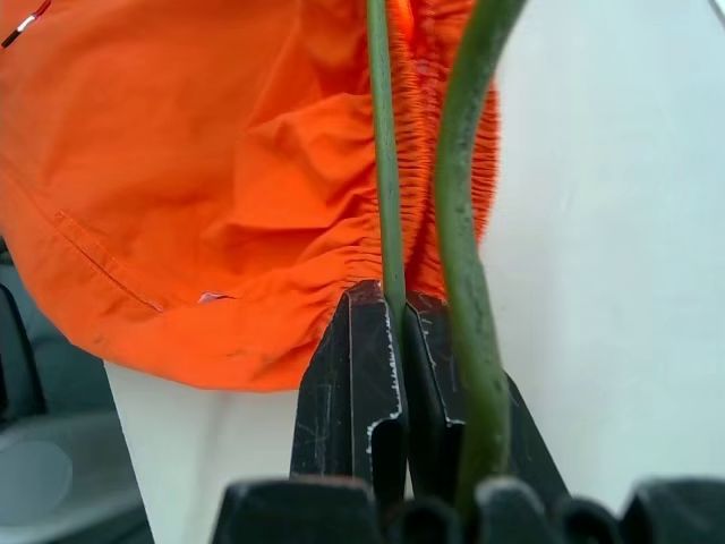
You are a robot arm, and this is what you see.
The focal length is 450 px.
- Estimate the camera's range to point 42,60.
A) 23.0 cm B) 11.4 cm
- A) 23.0 cm
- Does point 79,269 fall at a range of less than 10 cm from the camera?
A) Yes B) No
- B) No
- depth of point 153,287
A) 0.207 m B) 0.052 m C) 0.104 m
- A) 0.207 m
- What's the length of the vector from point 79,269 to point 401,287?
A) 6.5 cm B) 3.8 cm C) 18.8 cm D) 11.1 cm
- C) 18.8 cm
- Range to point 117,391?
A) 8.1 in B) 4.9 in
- A) 8.1 in
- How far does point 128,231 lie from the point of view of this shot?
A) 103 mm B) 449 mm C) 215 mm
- C) 215 mm
